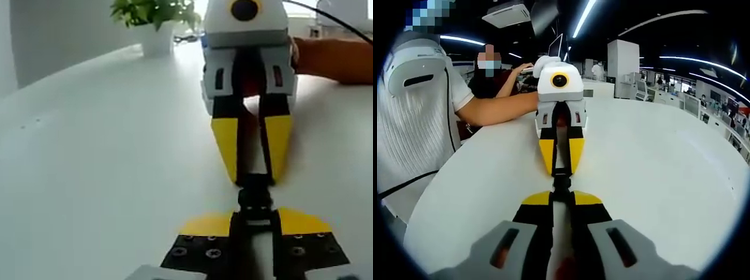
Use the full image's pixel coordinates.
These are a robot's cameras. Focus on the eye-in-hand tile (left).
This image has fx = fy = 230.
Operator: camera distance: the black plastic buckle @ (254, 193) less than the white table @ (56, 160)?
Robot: Yes.
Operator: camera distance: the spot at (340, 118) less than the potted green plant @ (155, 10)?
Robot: Yes.
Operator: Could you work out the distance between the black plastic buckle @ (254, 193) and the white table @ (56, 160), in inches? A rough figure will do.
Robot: Around 8 in.
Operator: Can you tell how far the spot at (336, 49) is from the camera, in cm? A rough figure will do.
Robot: Around 26 cm.
